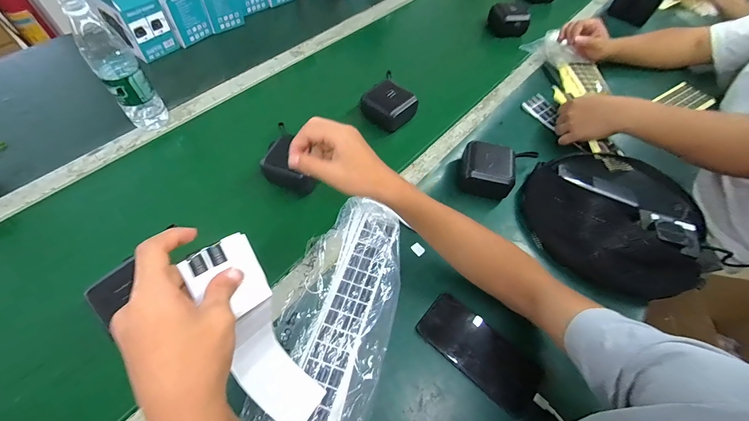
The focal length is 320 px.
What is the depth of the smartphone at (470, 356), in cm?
42.8
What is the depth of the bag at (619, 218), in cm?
52.3
